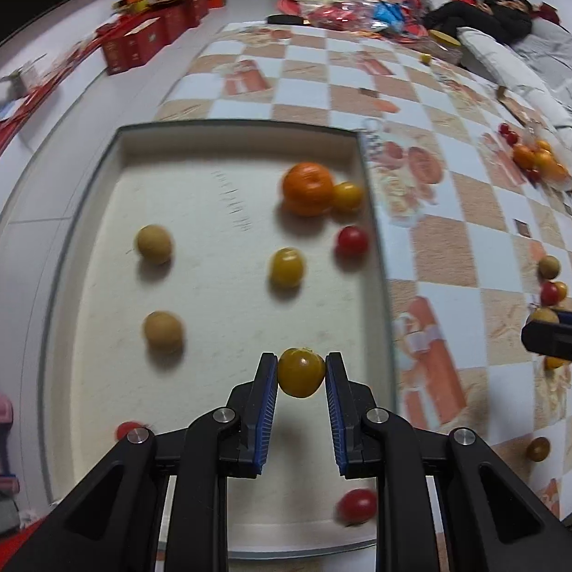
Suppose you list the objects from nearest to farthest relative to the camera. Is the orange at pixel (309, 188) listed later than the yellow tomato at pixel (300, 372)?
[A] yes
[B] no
[A]
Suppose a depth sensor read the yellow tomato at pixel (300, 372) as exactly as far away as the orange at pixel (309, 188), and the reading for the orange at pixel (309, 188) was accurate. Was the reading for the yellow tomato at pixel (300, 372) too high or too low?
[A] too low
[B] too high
[B]
